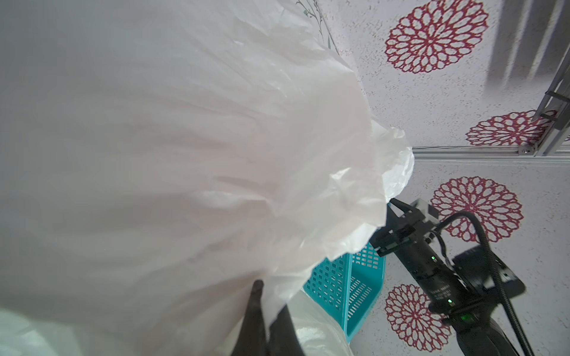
depth from camera for the point at (503,103)
Answer in a sentence.
In this image, the depth of the point at (503,103) is roughly 49.2 cm.
depth from camera for the point at (492,68)
Answer in a sentence.
In this image, the depth of the point at (492,68) is roughly 42.9 cm.
depth from camera for the point at (486,308)
Answer in a sentence.
In this image, the depth of the point at (486,308) is roughly 28.7 cm.
depth from camera for the point at (461,78)
Answer in a sentence.
In this image, the depth of the point at (461,78) is roughly 47.0 cm.
depth from camera for the point at (419,343)
Answer in a sentence.
In this image, the depth of the point at (419,343) is roughly 60.9 cm.
